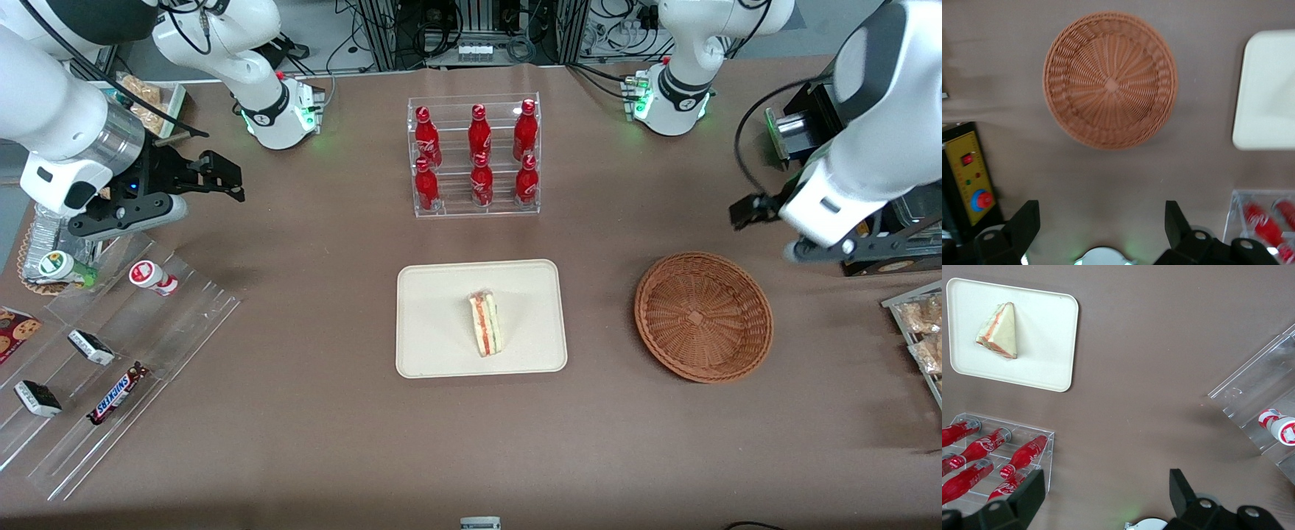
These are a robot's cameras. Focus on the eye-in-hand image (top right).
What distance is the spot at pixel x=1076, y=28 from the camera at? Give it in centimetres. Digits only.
44
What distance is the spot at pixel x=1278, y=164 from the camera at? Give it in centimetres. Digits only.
55
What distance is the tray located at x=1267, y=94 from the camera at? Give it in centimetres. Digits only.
50
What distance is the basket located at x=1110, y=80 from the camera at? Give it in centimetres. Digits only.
50
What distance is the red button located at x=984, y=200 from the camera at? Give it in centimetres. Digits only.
58
